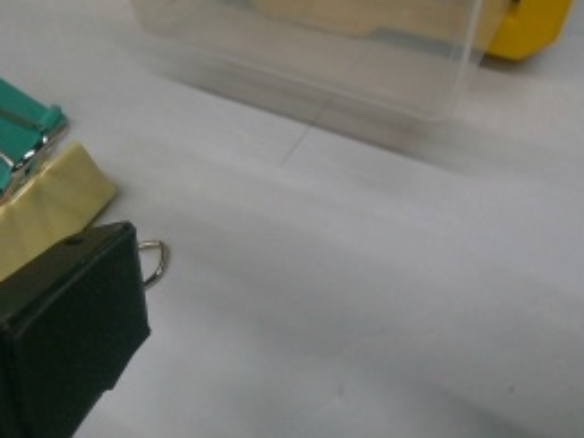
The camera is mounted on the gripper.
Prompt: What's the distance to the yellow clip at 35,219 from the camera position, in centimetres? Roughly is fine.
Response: 14 centimetres.

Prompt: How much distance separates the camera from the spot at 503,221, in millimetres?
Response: 148 millimetres.

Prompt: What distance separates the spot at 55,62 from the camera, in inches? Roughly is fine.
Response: 9 inches.

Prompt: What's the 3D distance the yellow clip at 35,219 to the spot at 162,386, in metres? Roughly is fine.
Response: 0.06 metres.

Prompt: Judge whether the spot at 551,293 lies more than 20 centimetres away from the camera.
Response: Nope.

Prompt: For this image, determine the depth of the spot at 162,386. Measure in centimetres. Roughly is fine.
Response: 12 centimetres.

